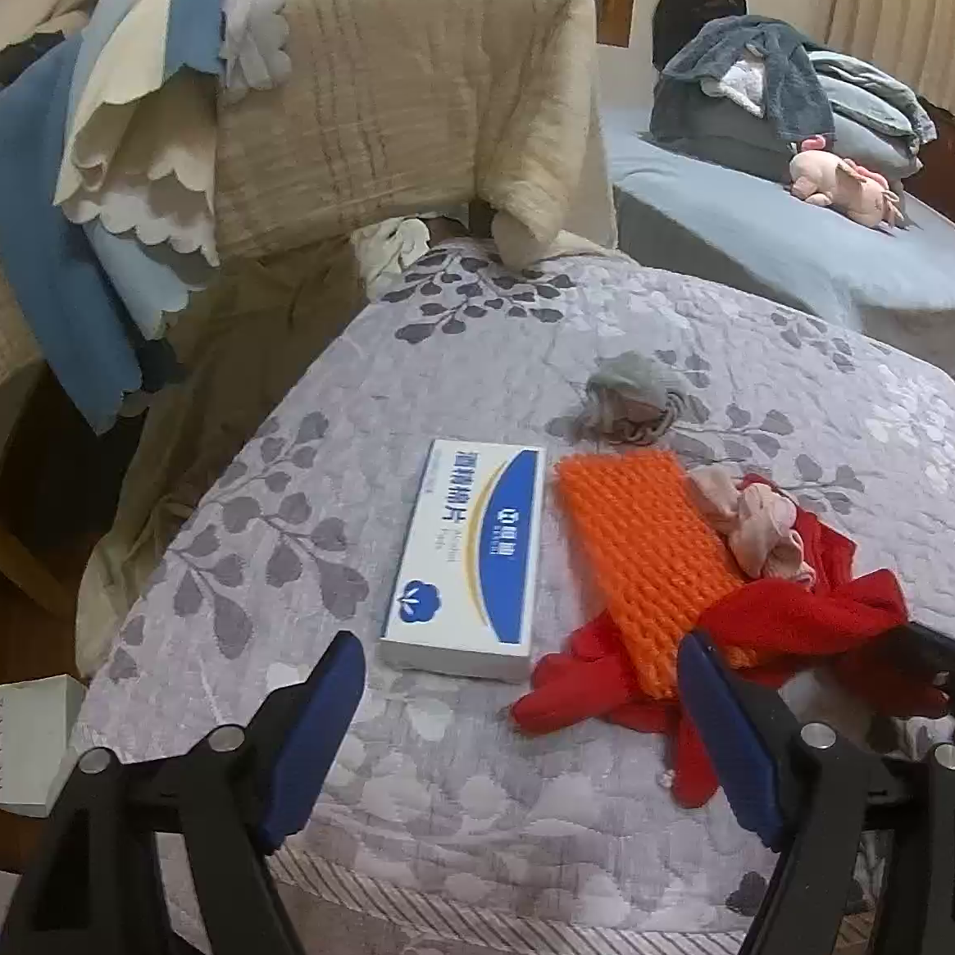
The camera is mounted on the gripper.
What's the actual width across the white-and-blue box at (463, 592)? Give it in cm. Answer in a sentence. The white-and-blue box at (463, 592) is approximately 5.4 cm in width.
Looking at this photo, what's the depth of the grey leaf-patterned quilt at (468, 858)? Give it in cm. Answer in a sentence. From the viewpoint of this photo, the grey leaf-patterned quilt at (468, 858) is 15.2 cm away.
What distance separates the red cloth at (782, 621) from the camera? Give it in cm. Answer in a sentence. Along the camera's viewing axis, the red cloth at (782, 621) is 17.6 cm out.
